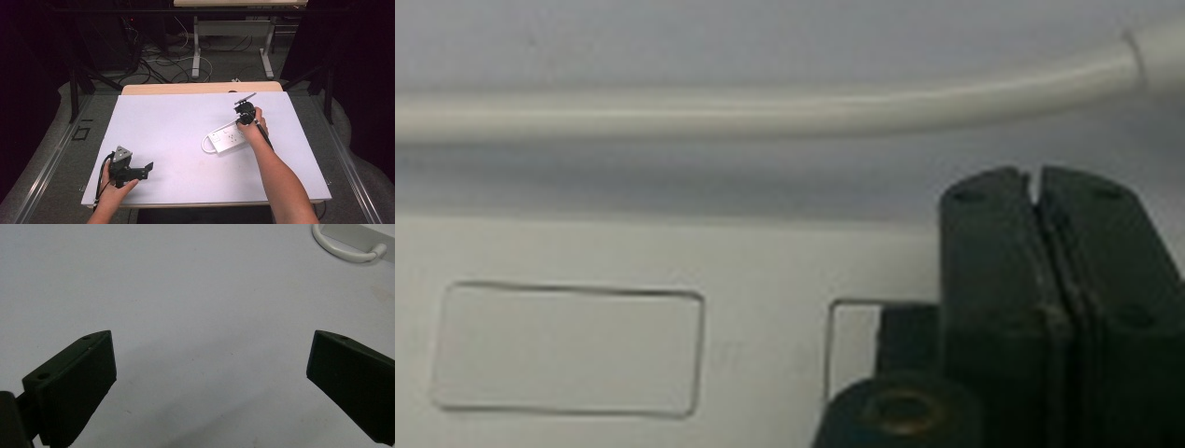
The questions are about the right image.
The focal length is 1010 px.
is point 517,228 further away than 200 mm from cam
no
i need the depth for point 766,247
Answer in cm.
12
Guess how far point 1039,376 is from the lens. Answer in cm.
7
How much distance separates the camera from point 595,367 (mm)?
118
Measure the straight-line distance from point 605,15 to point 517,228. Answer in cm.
4
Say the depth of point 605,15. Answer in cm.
15
